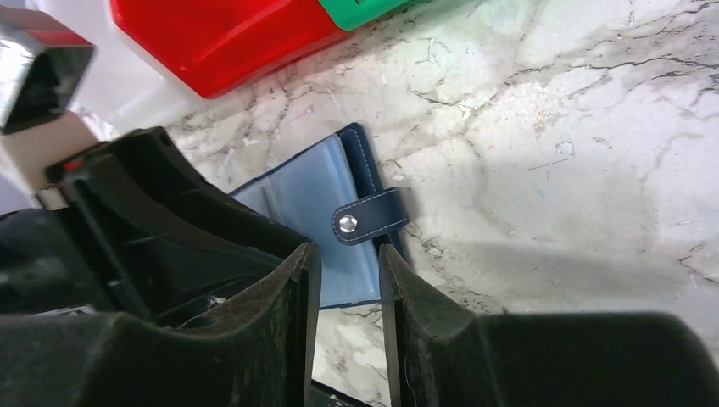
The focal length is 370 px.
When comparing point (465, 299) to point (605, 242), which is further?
point (465, 299)

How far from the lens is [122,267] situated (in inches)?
6.28

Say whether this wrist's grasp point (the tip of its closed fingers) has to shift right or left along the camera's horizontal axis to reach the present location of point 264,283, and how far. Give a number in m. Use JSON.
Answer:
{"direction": "left", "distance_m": 0.022}

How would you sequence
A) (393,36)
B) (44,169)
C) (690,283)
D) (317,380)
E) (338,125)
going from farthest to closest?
(317,380) → (338,125) → (393,36) → (44,169) → (690,283)

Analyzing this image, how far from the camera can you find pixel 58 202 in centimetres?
15.0

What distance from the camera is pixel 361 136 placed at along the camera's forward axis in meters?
0.210

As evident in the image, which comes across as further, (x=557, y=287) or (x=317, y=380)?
(x=317, y=380)

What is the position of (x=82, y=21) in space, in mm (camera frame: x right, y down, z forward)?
(-225, -149, 293)

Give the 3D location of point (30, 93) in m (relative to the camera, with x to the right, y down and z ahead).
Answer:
(-0.134, -0.045, 0.147)

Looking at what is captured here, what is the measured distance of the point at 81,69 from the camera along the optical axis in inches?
6.70

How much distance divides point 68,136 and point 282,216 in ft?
0.400

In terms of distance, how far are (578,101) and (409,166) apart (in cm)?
8.4

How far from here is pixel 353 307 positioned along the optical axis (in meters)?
0.238

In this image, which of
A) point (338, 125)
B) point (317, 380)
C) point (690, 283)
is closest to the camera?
point (690, 283)

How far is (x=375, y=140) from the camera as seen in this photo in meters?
0.210

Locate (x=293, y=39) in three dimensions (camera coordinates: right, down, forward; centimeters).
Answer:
(-3.5, -8.7, 19.2)

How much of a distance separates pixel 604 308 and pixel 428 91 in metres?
0.127

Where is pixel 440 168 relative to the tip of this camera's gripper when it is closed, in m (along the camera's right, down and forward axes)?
(0.046, -0.038, 0.040)

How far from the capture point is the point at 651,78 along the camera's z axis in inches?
5.33

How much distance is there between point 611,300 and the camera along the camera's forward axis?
0.501 ft

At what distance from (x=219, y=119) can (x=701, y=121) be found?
11.39 inches

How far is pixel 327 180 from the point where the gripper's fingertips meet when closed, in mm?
74

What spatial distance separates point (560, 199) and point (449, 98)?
7.0 centimetres

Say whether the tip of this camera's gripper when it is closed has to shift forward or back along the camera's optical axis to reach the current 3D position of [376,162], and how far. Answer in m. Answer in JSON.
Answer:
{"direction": "forward", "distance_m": 0.062}

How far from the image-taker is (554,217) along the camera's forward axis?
161mm

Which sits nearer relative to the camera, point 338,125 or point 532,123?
point 532,123

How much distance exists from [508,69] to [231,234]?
170 mm
